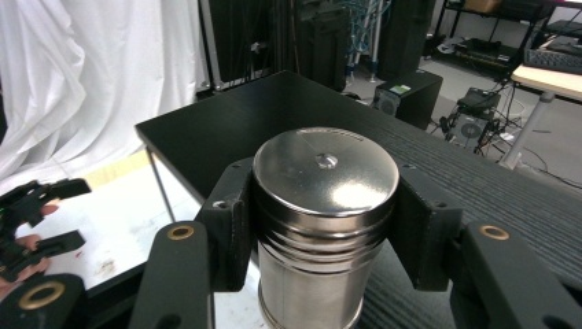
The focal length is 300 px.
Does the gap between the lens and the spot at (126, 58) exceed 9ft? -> Nope.
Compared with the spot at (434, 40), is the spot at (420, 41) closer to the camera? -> Yep.
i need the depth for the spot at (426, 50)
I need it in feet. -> 8.9ft.
